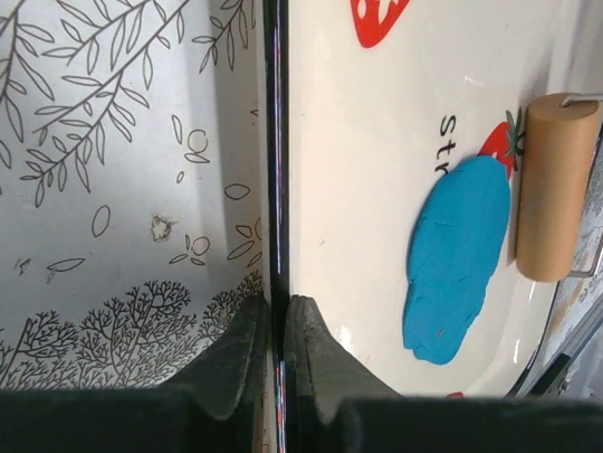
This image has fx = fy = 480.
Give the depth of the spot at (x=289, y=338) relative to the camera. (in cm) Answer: 10.2 centimetres.
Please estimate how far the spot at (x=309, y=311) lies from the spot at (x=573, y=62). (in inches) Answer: 9.1 inches.
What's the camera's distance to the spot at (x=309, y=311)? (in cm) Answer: 12.2 centimetres.
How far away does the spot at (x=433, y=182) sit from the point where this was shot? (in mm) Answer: 201 millimetres.
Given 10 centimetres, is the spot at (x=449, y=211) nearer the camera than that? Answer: No.
